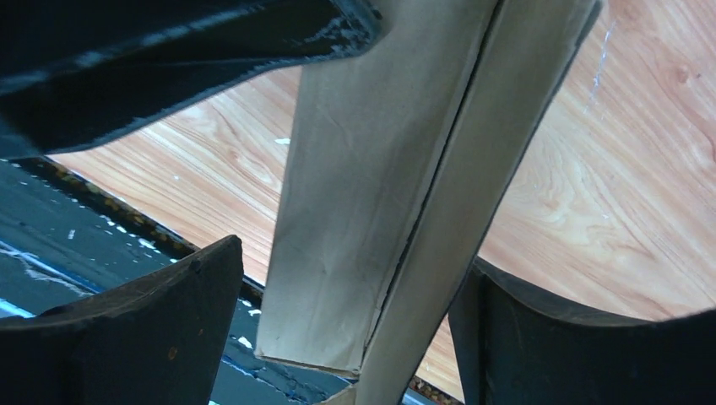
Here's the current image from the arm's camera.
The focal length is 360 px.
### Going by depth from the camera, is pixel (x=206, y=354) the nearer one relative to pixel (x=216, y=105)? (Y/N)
Y

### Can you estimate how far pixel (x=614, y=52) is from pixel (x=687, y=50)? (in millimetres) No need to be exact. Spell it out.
thirty-five millimetres

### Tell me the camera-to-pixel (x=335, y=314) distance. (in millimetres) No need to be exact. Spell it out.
one hundred forty-four millimetres

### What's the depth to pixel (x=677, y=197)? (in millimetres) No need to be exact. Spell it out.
two hundred seventeen millimetres

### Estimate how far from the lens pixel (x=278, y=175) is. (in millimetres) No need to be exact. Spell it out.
two hundred twenty-one millimetres

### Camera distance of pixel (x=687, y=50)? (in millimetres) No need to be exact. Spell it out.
one hundred eighty-one millimetres

